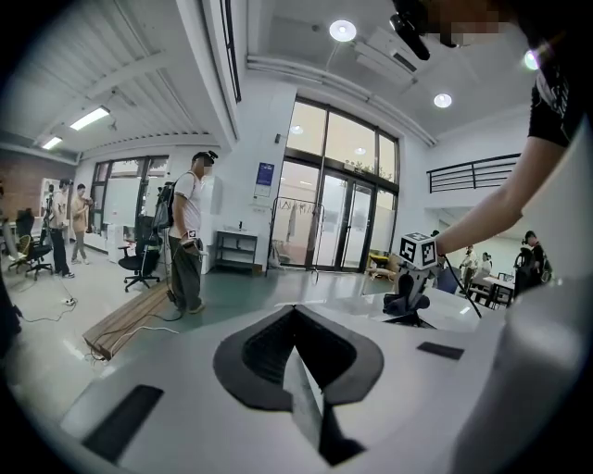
Q1. Please tell me the depth of the spot at [402, 193] as seen from the camera. [m]
A1. 3.36

Q2. Order the spot at [261, 296] and the spot at [246, 130] by distance to the camera: which is closest?
A2. spot at [261, 296]

Q3. i need the depth for the spot at [217, 306]
[m]
A3. 1.36

Q4. Guess how far the spot at [359, 143] is from the lens. [m]
A4. 3.12

Q5. Find the real distance, not the image one, between the spot at [246, 130] and the spot at [310, 219]. [m]
A5. 2.33

Q6. From where this photo was taken, how far away is the spot at [310, 219]? [m]
A6. 3.04

Q7. If I'm looking through this camera, how far away is the spot at [335, 145]? [m]
A7. 3.00

